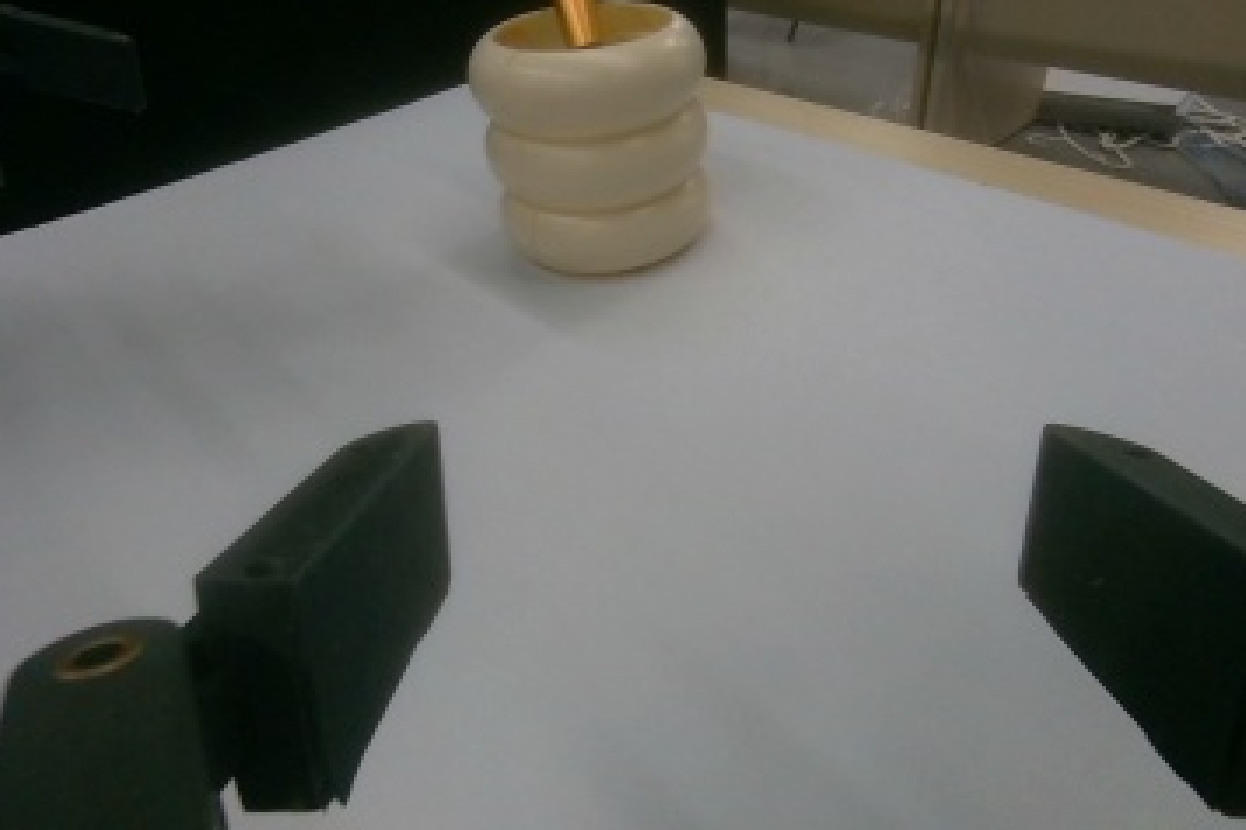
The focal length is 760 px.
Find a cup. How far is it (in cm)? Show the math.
Pixel: (600, 138)
Endpoints: (488, 133), (705, 133)
Size in pixels = 705 - 488 = 217 px
Actual size ≈ 9.6 cm
Distance = focal length × actual size / size in pixels = 760 × 9.6 / 217 = 33.6 cm
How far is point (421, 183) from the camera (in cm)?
45.9
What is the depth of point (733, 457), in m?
0.266
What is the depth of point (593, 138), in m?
0.315
